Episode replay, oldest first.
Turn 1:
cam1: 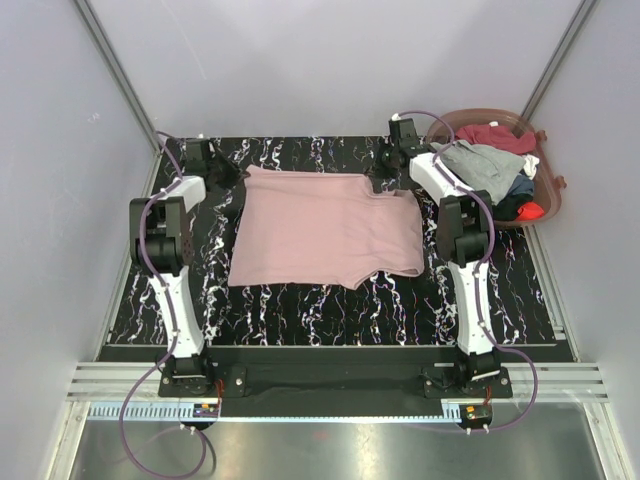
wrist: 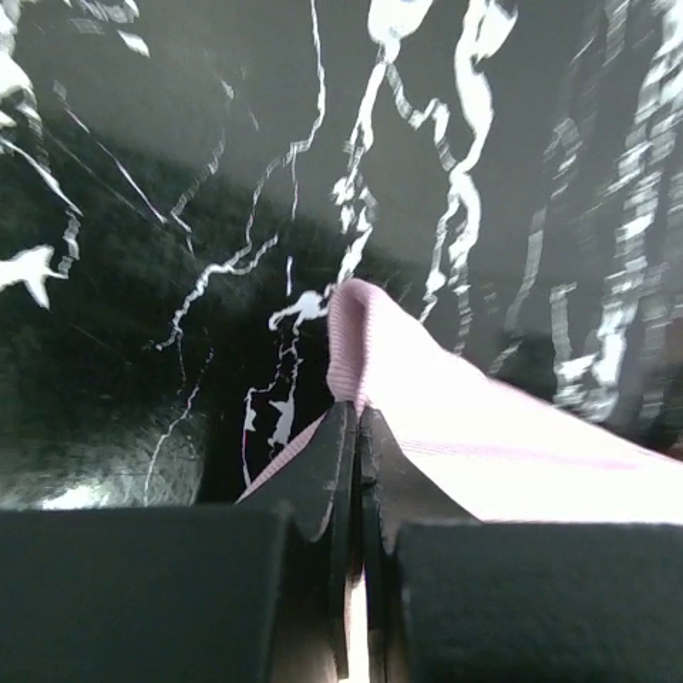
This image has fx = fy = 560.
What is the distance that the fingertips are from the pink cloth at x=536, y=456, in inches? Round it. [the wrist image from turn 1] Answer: 4 inches
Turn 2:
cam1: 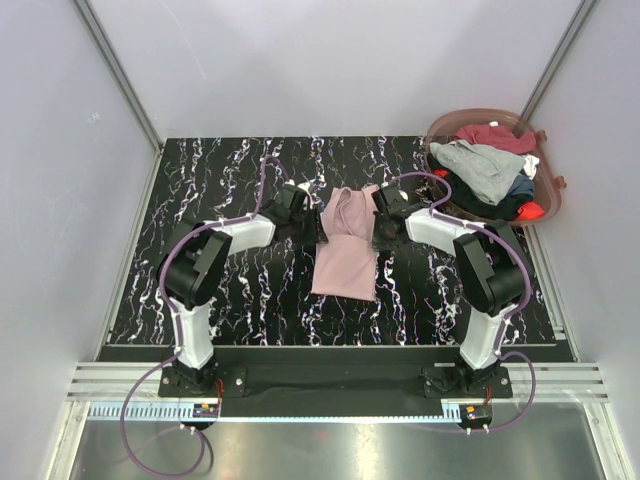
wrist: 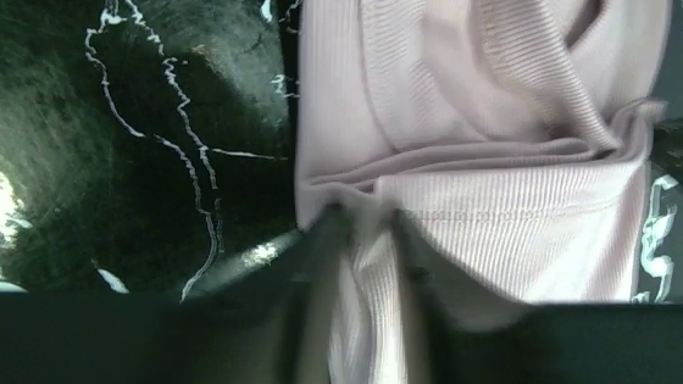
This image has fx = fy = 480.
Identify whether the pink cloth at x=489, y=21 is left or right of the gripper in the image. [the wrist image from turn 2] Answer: Right
